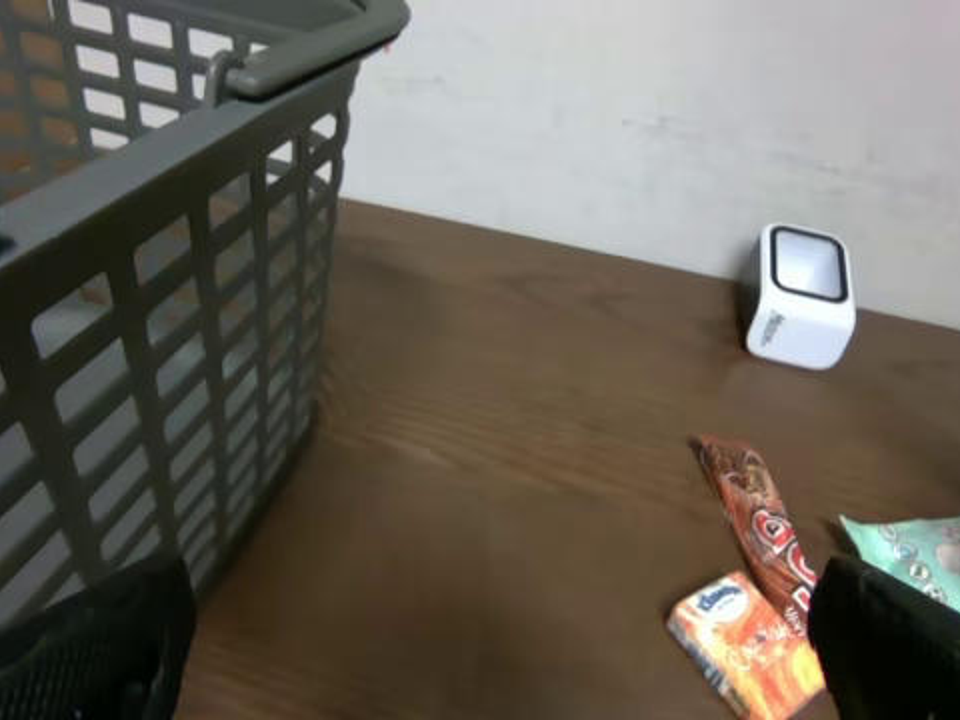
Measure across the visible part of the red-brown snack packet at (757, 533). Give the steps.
Real size ≈ 3.5 cm
Edges: (739, 542), (788, 520)
Size in the image = √((788 - 739)² + (542 - 520)²) = 54 px
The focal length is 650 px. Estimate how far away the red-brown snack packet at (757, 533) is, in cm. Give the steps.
Depth = focal length × real size / size in the image = 650 × 3.5 / 54 = 42.1 cm
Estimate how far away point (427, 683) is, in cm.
33.5
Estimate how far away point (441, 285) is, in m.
0.602
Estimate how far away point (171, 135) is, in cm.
16.4
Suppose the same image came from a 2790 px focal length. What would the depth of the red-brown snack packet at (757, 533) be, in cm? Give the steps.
Depth = focal length × real size / size in the image = 2790 × 3.5 / 54 = 180.8 cm
